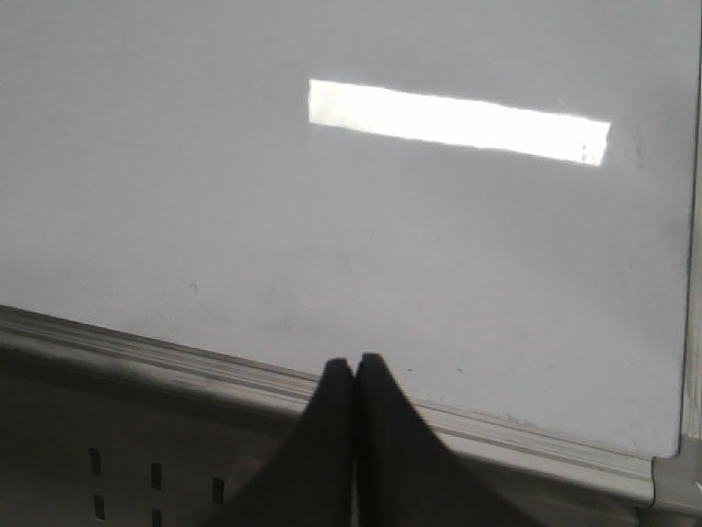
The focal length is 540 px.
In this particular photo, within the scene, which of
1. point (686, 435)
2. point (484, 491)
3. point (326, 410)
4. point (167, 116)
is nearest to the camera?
point (484, 491)

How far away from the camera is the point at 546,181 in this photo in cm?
26.3

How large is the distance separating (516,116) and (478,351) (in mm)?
119

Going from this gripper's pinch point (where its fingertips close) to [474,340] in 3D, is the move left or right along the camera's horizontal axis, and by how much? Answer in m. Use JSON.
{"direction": "right", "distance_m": 0.054}

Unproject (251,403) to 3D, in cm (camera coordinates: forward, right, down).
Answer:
(23.7, -4.6, 6.6)

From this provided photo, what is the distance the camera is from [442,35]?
0.284 metres

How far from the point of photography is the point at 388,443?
0.080 m

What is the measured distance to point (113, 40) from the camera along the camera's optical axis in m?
0.287

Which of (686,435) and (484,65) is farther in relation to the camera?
(484,65)

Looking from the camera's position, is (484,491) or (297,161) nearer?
(484,491)

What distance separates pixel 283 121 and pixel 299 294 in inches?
3.53

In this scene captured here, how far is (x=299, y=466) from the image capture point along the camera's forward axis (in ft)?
0.245

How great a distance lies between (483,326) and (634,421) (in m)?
0.074

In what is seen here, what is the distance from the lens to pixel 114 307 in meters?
0.253

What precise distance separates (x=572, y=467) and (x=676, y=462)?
43 millimetres

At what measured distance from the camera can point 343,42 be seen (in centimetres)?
28.3

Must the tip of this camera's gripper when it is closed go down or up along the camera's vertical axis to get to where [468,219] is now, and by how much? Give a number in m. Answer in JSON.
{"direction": "up", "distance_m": 0.048}

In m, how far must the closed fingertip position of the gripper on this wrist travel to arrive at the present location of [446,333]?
0.136

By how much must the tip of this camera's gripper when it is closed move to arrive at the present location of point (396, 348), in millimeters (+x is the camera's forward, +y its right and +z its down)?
(128, 18, 12)

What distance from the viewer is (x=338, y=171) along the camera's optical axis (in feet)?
0.873

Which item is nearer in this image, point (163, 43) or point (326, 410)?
point (326, 410)

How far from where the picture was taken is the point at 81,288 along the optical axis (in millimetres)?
255

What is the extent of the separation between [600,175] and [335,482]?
237 mm

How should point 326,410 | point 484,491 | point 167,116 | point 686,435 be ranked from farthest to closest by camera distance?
point 167,116 > point 686,435 > point 326,410 > point 484,491

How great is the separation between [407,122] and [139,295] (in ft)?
0.511

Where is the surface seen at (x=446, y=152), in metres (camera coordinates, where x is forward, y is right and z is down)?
(0.269, 0.046, -0.050)

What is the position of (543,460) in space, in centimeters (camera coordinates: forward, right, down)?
(22.3, 7.7, 8.5)
